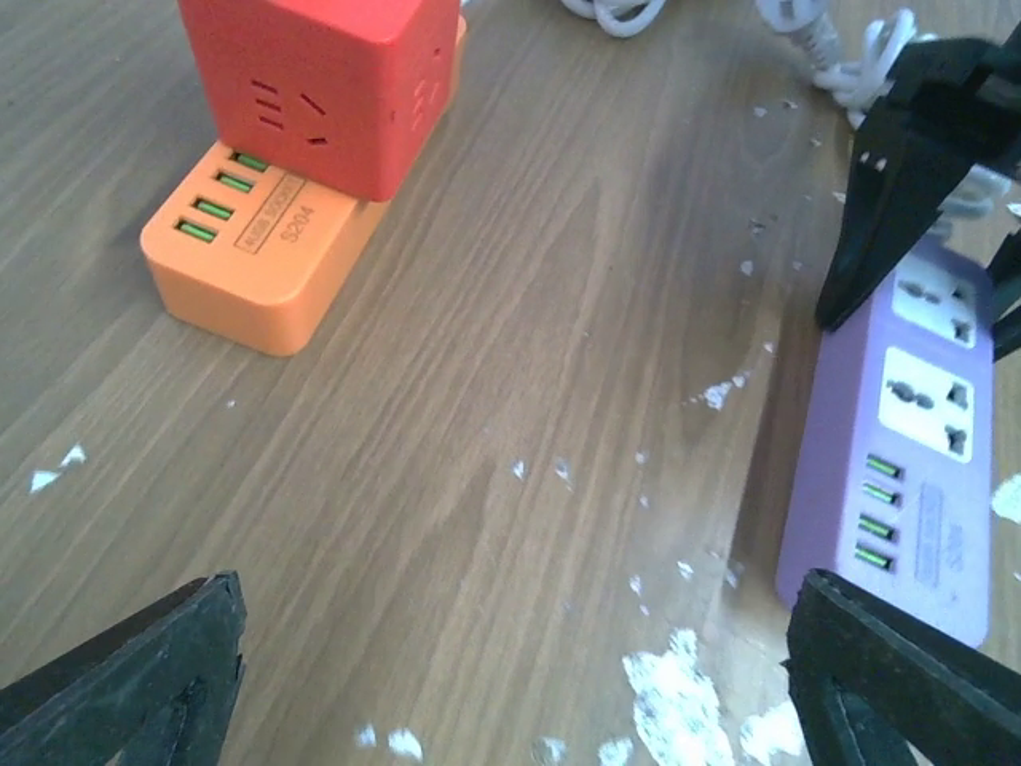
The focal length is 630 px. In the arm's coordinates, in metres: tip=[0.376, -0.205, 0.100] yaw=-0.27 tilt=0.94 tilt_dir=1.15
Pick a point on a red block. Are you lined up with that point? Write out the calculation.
Red block: pixel (318, 74)
Spot straight below the gripper: (451, 659)
Error right in the image ≈ -0.047 m
Error up in the image ≈ 0.134 m
Image right, in the arm's axes = (cos(yaw), sin(yaw)) = (cos(-0.27), sin(-0.27)) = (0.964, -0.267)
Image up, in the arm's axes = (-sin(yaw), cos(yaw)) = (0.267, 0.964)
Move = error right × image right + error up × image up = -0.047 × (0.964, -0.267) + 0.134 × (0.267, 0.964) = (-0.010, 0.142) m
Target = tip + move = (0.376, -0.205) + (-0.010, 0.142) = (0.366, -0.063) m
Distance to move = √((-0.010)² + 0.142²) = 0.142 m
Lined up (within 0.02 m)? 0.142 ≥ 0.02, so no
